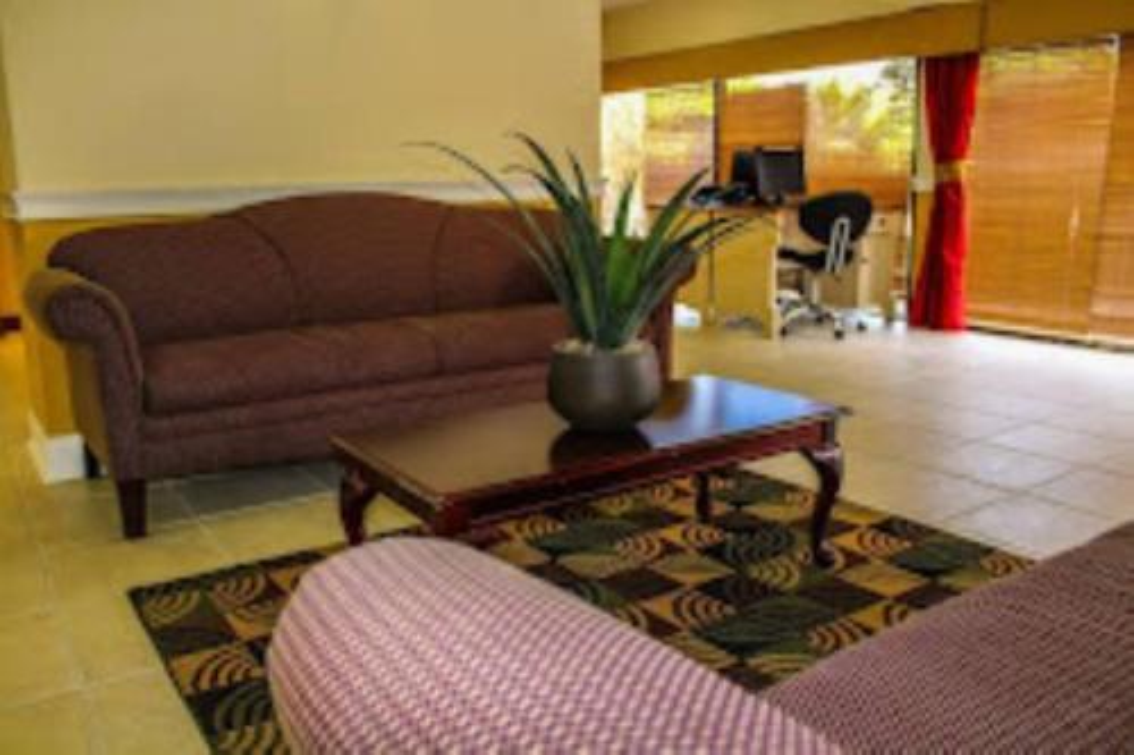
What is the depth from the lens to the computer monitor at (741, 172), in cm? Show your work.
Opposite edges: (744, 149), (745, 193)
Physical size across the line of sight ≈ 31.7 cm
Apparent size = √((745 - 744)² + (193 - 149)²) = 44 px
Focal length ≈ 1000 px
Distance = focal length · physical size / apparent size = 1000 · 31.7 / 44 = 720.5 cm
